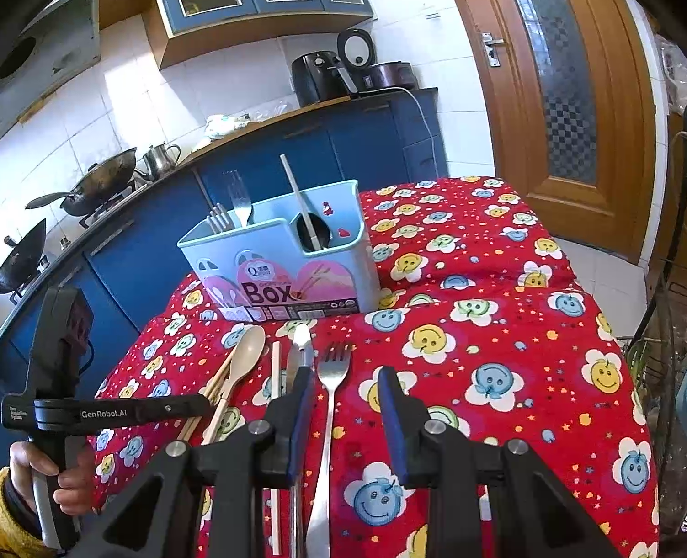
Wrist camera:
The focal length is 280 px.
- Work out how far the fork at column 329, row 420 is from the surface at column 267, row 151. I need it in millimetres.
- approximately 814 mm
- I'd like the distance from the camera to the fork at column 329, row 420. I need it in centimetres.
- approximately 16.9 cm
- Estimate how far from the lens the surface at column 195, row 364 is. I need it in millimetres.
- approximately 262 mm
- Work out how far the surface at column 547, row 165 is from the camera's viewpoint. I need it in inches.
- approximately 38.7 in
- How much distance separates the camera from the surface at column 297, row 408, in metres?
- approximately 0.087 m
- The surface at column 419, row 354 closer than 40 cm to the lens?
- yes
